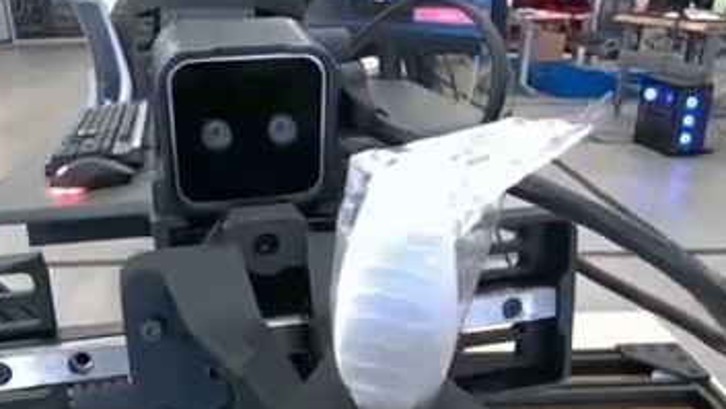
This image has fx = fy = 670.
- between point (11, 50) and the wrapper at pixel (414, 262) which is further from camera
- Point (11, 50).
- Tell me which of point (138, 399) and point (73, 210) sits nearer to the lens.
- Point (138, 399).
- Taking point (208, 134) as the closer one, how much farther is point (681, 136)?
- 179.8in.
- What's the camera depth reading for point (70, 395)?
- 6.7in.
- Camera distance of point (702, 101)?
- 184.8in.
